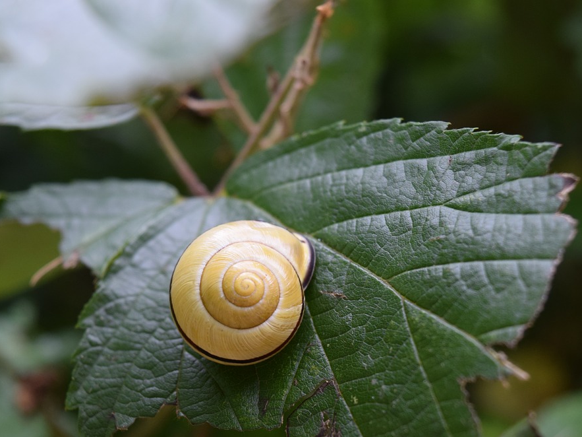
I need the width of the thorny stem at (174, 153). (Unit: metres) Tell me briefly.
About 0.002 metres across.
Does the yellow spiral shell at (241, 290) measure wider than 0.04 metres across?
No.
What depth does the camera see the yellow spiral shell at (241, 290) at? (Unit: metres) Tell me briefly.
Depth: 0.111 metres.
Can you tell me which is farther away, the thorny stem at (174, 153) or the thin twig at (45, 403)? Answer in a sentence.
The thin twig is farther.
From where this photo was taken, how far away is the green leaf at (363, 324)? (Unit: metres) Tell me briefly.
0.106 metres.
